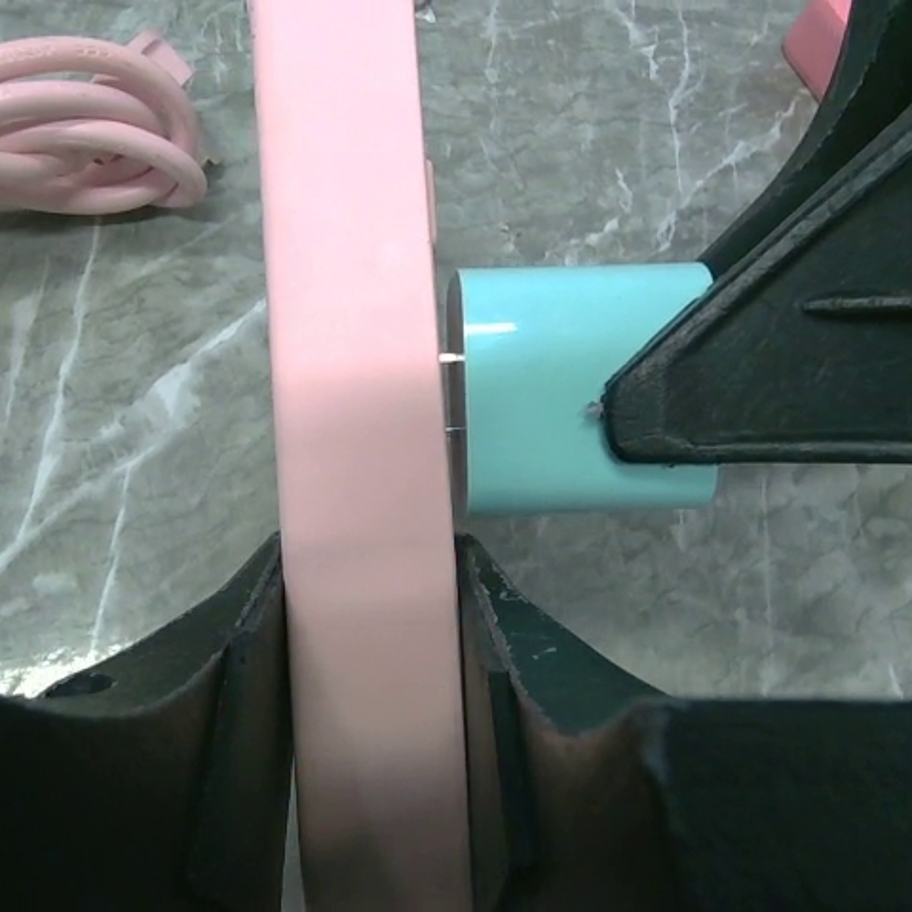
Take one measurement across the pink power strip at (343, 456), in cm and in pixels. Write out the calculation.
Physical span ≈ 2.6 cm
Edges: (278, 461), (445, 450)
Span in the image = √((445 - 278)² + (461 - 450)²) = 167 px
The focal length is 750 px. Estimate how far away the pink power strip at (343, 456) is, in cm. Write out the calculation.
Depth = focal length · physical span / span in the image = 750 · 2.6 / 167 = 11.7 cm
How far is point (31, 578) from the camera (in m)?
0.17
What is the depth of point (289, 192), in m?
0.12
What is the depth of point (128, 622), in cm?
17.1
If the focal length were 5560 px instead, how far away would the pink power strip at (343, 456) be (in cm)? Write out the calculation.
Depth = focal length · physical span / span in the image = 5560 · 2.6 / 167 = 86.6 cm
